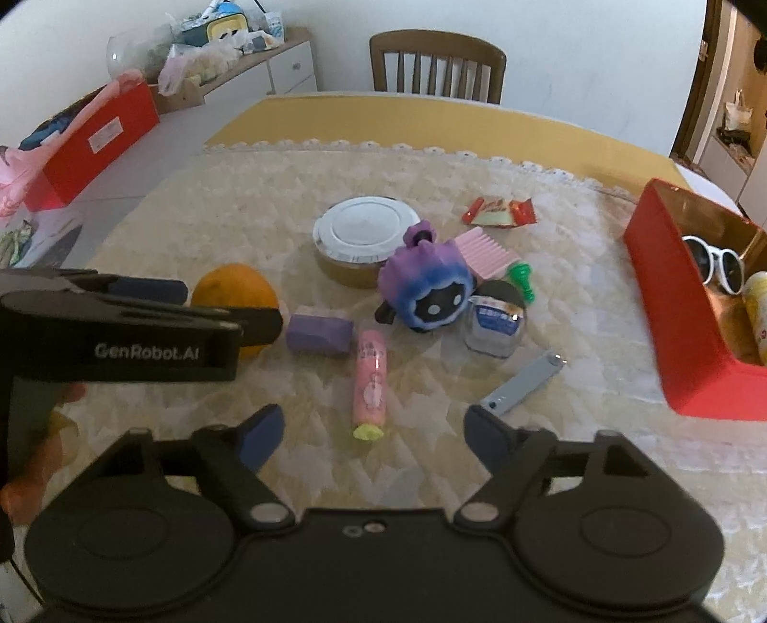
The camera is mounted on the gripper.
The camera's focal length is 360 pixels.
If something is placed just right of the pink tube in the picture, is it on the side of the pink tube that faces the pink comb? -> yes
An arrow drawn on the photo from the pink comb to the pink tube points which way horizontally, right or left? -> left
